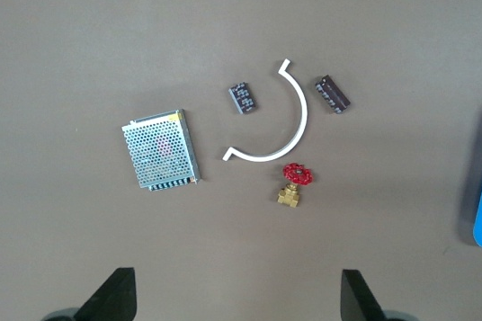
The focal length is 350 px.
Up/down to aim the gripper at the white curved clamp at (232, 150) (camera frame):
up
the white curved clamp at (232, 150) left-right offset from the gripper axis (mm):
left: 37
the red valve at (296, 173) forward separation from the jaw tips along the gripper's axis (mm):
424
the red valve at (296, 173) left/right of gripper:
right
the white curved clamp at (232, 150) distance from viewpoint (mm):
595
